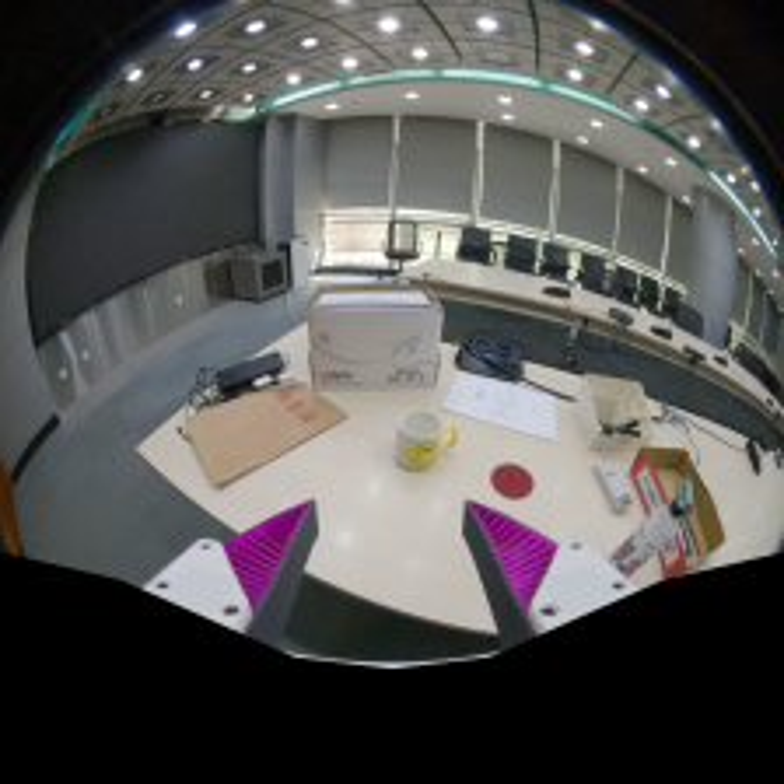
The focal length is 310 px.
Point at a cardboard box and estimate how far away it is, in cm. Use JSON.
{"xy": [362, 337], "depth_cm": 71.0}
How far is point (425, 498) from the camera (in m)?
0.52
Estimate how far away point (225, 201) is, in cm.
284.4
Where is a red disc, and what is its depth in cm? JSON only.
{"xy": [516, 484], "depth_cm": 54.7}
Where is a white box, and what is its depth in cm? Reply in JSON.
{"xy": [600, 397], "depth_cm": 65.7}
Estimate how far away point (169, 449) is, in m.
0.56
